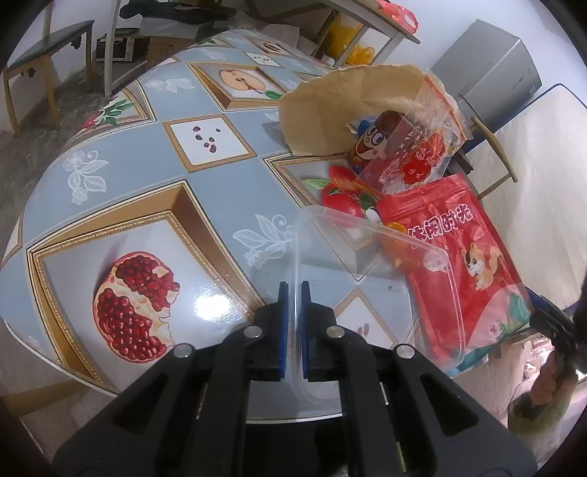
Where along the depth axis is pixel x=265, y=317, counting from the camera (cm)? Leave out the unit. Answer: 8.7
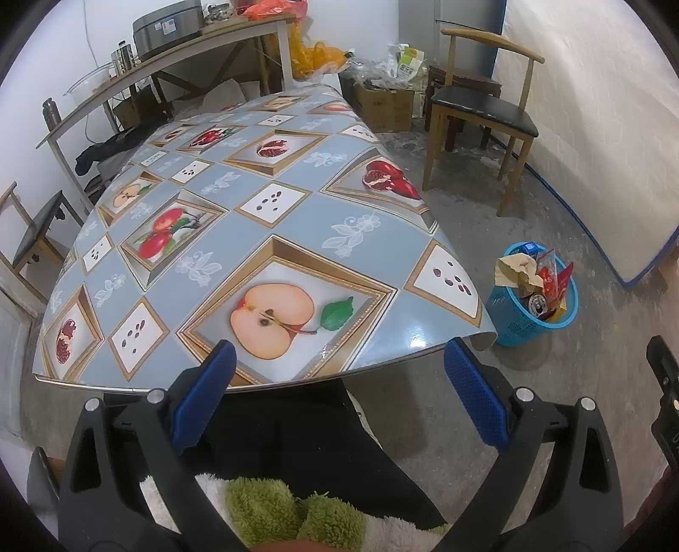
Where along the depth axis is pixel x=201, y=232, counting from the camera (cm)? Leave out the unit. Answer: 26.3
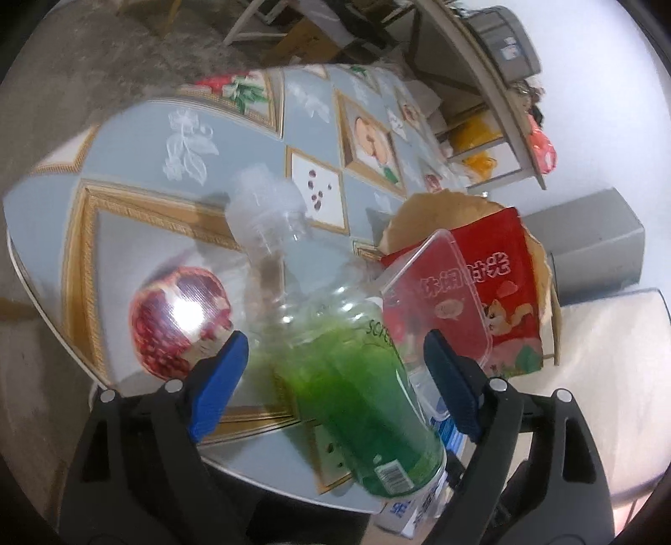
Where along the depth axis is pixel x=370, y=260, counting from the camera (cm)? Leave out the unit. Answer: 24.0
